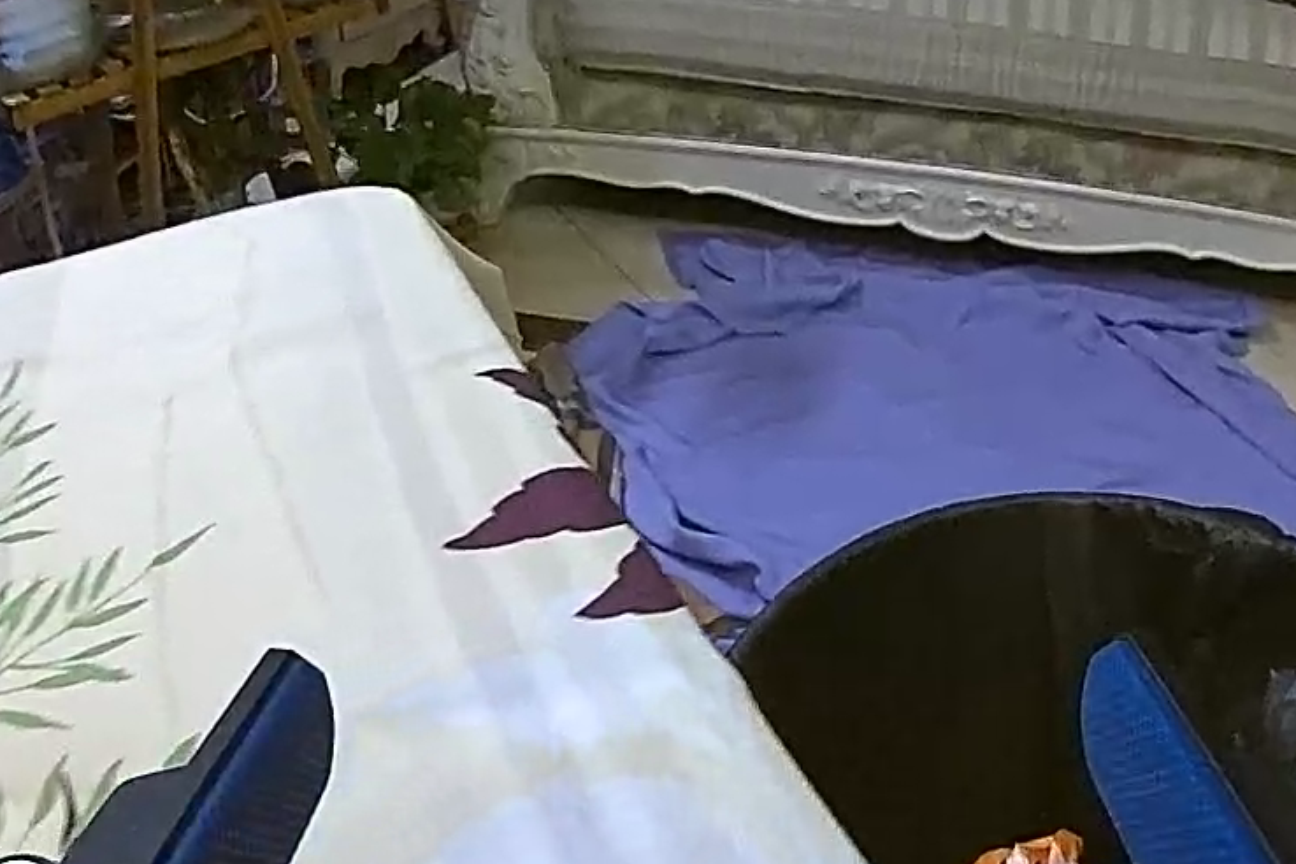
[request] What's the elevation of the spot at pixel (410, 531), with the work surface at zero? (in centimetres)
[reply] 0 centimetres
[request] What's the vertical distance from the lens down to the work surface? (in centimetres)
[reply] 19 centimetres
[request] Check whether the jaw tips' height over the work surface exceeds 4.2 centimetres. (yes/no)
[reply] Yes
